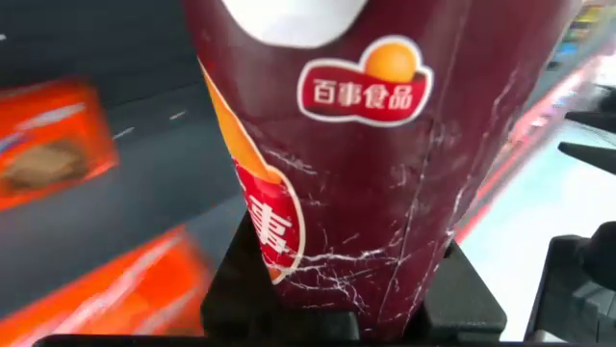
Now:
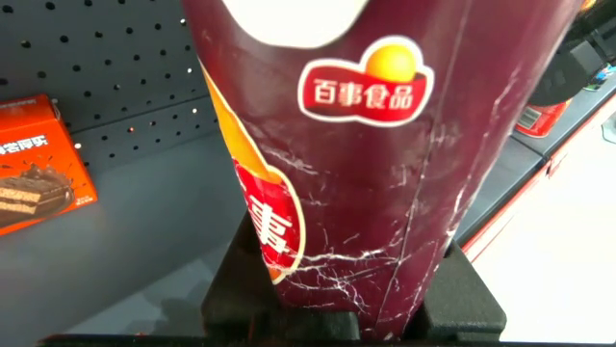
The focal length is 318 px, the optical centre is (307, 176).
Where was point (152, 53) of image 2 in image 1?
[165, 42]
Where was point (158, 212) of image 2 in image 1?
[172, 171]
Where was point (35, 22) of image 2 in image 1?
[81, 17]
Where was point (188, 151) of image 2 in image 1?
[193, 127]
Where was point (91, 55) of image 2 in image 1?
[119, 43]
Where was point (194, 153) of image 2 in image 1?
[198, 128]
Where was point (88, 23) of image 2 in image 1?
[118, 17]
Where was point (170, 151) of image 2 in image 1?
[178, 127]
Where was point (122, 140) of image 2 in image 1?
[140, 114]
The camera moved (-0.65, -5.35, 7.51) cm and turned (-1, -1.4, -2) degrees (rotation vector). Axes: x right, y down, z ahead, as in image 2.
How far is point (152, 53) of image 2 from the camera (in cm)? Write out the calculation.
Match in image 1: (165, 42)
Lens distortion: small
Corrected for the turn = (165, 42) rotated by (1, 1.4, 2) degrees = (178, 32)
Shift in x = 178 - 152 = 26 px
Pixels from centre = 178 - 307 = -129 px
Depth = (focal length * move right - pixels from centre * move ahead) / shift = (318 * (-0.65) - (-129) * 7.51) / 26 = (-206.7 - (-968.79)) / 26 = 762.09 / 26 = 29.3 cm
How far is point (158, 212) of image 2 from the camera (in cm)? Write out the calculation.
Match in image 1: (172, 171)
Lens distortion: small
Corrected for the turn = (172, 171) rotated by (1, 1.4, 2) degrees = (181, 161)
Shift in y = 161 - 212 = -51 px
Pixels from centre = 161 - 176 = -15 px
Depth = (focal length * move down - pixels from centre * move ahead) / shift = (318 * (-5.35) - (-15) * 7.51) / (-51) = (-1701.3 - (-112.65)) / (-51) = -1588.65 / (-51) = 31.2 cm
